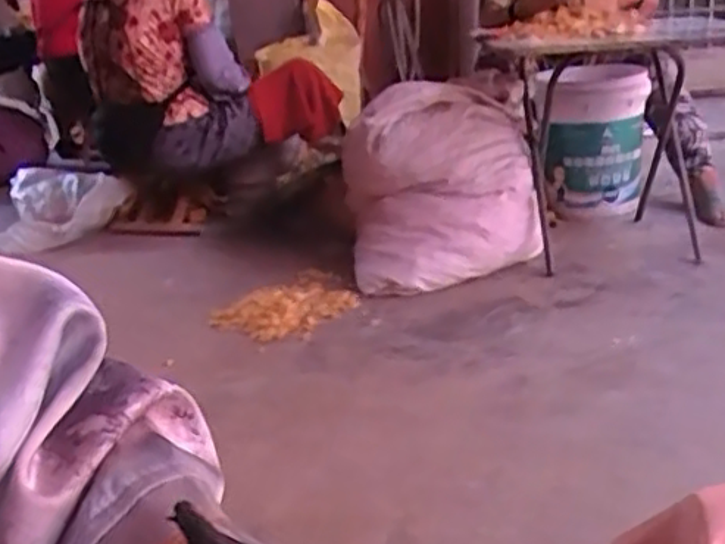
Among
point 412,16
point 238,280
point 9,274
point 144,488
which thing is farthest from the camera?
point 412,16

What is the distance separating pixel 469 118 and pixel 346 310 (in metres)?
0.593

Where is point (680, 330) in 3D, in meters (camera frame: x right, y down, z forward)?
(0.559, 0.102, 1.441)

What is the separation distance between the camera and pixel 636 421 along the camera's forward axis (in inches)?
47.89

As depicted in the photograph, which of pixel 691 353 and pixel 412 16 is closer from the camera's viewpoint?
pixel 691 353

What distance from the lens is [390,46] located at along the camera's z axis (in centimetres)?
254.1

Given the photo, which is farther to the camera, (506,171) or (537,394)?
(506,171)

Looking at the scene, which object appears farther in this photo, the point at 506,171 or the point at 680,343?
the point at 506,171

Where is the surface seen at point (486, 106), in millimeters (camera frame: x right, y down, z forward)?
(274, -366, 1858)

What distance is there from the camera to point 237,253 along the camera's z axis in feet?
7.005

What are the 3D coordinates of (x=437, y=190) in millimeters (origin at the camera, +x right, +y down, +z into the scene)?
(158, -171, 1760)

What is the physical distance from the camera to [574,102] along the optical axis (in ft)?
6.761

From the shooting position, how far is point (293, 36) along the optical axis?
2477 millimetres

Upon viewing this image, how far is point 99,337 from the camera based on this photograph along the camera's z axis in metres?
0.265

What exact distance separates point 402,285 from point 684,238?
0.715 meters

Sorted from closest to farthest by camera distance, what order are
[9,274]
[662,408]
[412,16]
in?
[9,274], [662,408], [412,16]

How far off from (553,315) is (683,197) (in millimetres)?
835

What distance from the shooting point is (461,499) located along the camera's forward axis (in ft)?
3.358

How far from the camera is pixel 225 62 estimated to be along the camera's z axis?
6.763ft

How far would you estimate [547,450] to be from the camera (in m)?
1.209

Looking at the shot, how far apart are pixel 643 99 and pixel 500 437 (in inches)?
45.31

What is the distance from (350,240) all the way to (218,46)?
1.980 feet

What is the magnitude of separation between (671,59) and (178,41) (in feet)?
3.675
